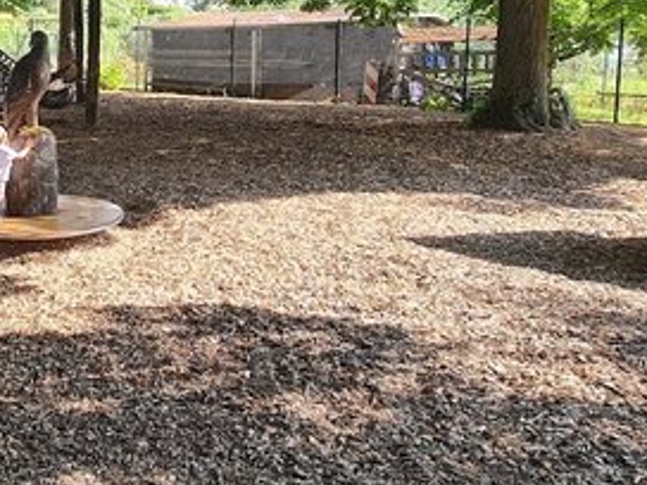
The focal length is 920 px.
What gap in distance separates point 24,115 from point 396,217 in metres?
2.84

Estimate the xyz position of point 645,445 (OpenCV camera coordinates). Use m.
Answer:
(1.05, 0.66, 3.35)

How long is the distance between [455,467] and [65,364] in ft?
5.45

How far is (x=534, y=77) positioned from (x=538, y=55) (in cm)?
26

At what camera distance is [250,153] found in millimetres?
9910

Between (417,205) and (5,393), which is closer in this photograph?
(5,393)

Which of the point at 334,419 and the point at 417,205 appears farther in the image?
the point at 417,205

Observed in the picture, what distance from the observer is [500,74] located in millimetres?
11690

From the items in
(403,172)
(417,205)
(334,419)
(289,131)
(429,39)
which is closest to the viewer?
(334,419)

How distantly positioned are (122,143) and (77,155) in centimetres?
107

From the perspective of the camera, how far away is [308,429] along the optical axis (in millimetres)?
3345

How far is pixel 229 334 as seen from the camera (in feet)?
14.0

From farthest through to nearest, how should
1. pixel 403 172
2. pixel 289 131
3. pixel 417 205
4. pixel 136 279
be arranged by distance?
1. pixel 289 131
2. pixel 403 172
3. pixel 417 205
4. pixel 136 279

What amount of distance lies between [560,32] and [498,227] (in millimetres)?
15440

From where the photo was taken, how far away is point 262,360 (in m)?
3.98

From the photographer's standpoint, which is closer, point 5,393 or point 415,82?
point 5,393

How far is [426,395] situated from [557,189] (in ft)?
17.1

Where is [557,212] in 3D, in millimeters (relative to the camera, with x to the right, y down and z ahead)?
(1776, -249, 7495)

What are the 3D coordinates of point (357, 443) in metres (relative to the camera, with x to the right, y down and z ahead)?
(0.10, 0.68, 3.25)

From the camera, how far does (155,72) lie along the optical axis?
27.8m

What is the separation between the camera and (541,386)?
382 centimetres

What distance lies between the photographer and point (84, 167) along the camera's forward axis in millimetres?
8717

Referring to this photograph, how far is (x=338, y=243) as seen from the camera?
20.0 feet
